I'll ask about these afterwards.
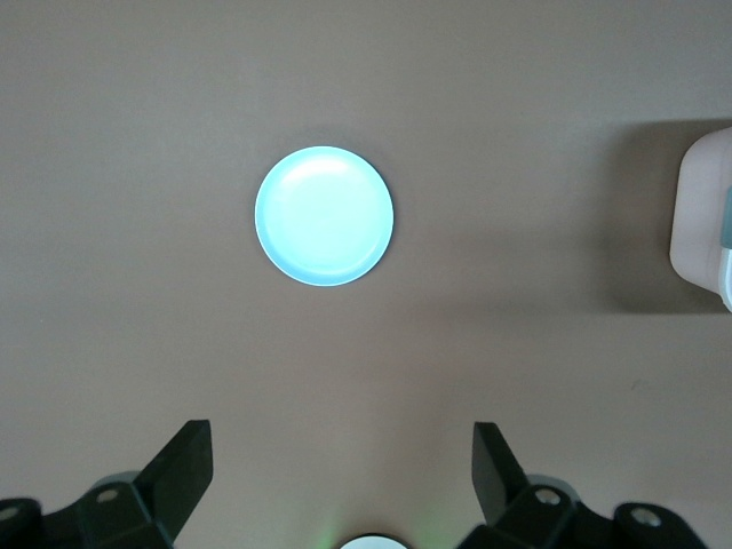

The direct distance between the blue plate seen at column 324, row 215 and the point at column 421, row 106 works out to 7.5 inches.
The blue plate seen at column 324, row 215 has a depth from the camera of 23.7 inches.
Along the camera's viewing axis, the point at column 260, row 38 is 22.1 inches out.
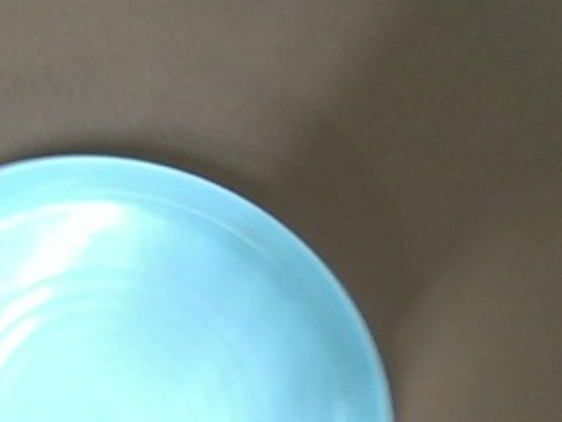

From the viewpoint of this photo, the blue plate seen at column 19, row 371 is 10.0 inches away.
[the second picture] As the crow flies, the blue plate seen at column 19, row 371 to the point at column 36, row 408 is 0.5 inches.
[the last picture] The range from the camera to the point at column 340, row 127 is 10.1 inches.
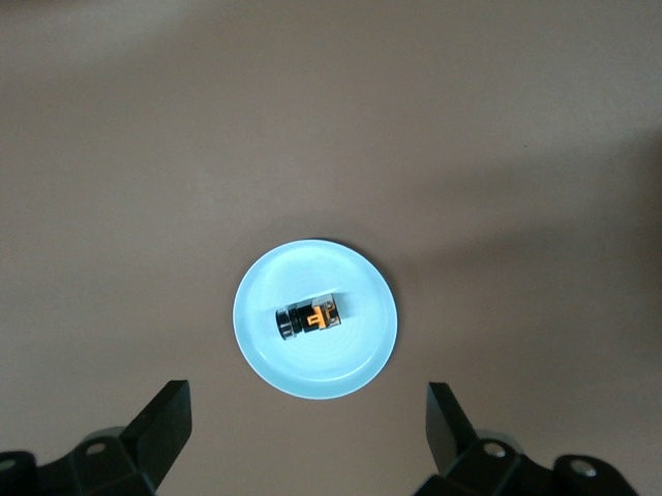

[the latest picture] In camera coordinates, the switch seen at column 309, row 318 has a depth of 16.8 inches.
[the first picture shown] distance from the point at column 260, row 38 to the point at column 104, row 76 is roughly 8.5 inches
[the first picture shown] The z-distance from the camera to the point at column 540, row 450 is 26.4 inches.
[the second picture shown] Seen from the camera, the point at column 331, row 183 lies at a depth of 10.2 inches.
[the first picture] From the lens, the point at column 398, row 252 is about 24.2 inches away.
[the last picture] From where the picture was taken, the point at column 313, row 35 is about 16.4 inches away.
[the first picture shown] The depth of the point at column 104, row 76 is 22.9 inches.
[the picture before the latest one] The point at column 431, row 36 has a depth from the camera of 10.1 inches.
